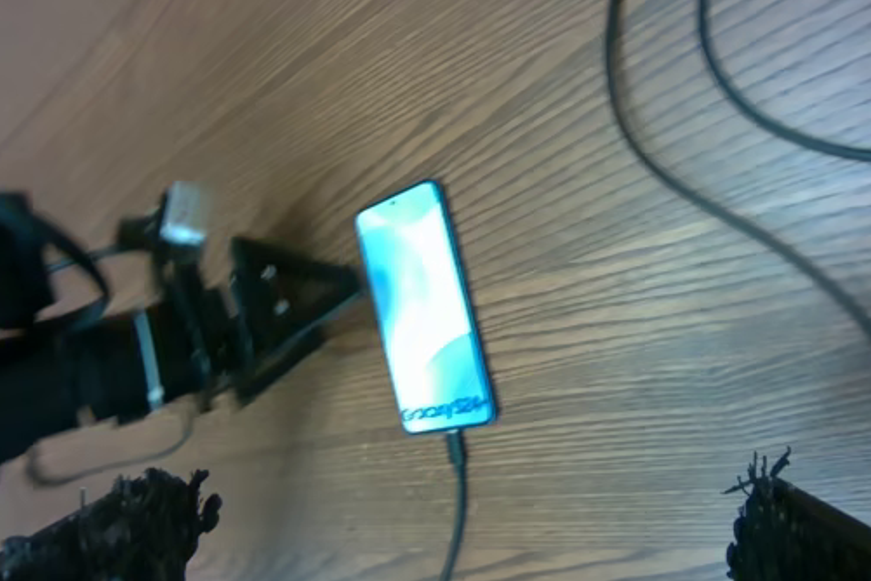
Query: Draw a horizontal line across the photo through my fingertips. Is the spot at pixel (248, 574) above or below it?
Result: Below
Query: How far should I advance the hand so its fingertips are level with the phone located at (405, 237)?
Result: Roughly 28.5 centimetres
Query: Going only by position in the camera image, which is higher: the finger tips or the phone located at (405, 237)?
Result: The phone located at (405, 237)
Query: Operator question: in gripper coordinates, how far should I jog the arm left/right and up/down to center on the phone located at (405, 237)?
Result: 4.6 centimetres left; 4.9 centimetres down
